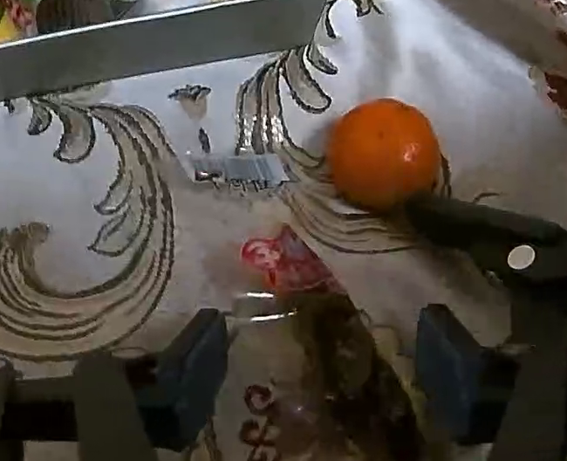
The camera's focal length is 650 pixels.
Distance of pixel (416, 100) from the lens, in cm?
21.9 cm
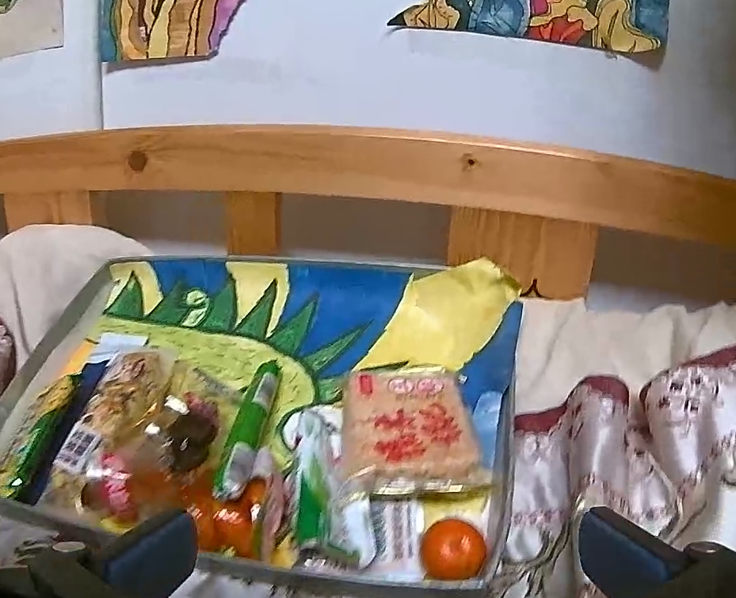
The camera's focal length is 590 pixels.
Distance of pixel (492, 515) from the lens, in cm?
28.9 cm
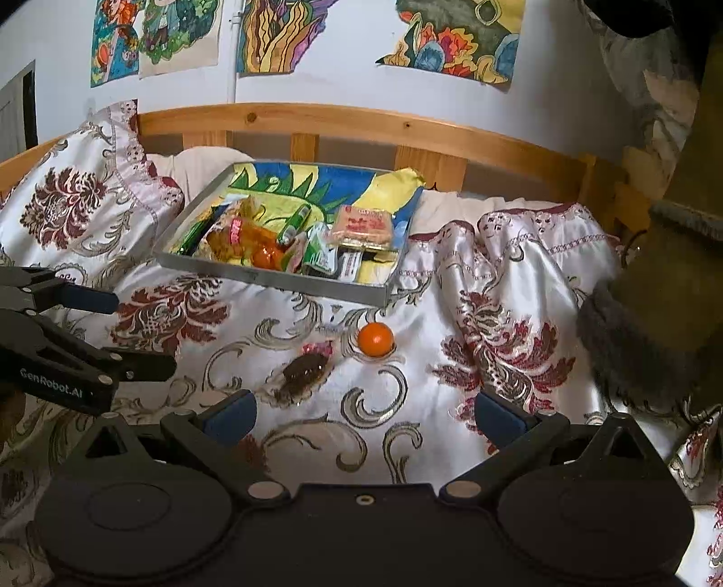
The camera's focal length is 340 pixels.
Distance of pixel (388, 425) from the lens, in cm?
24.9 cm
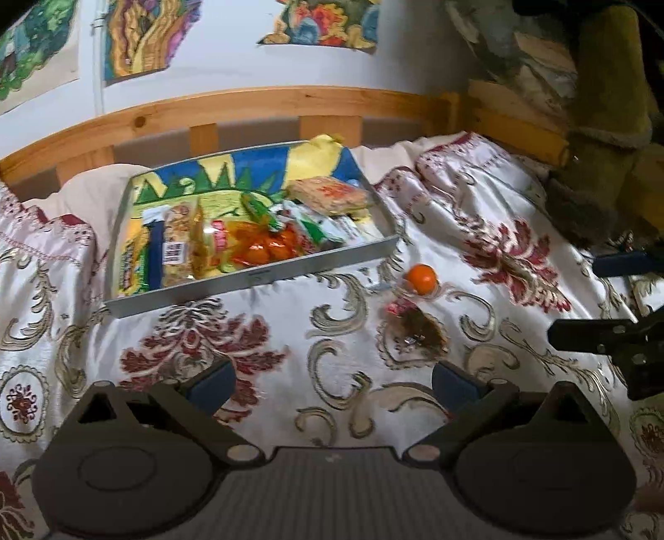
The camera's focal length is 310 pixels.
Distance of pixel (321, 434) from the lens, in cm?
20.3 cm
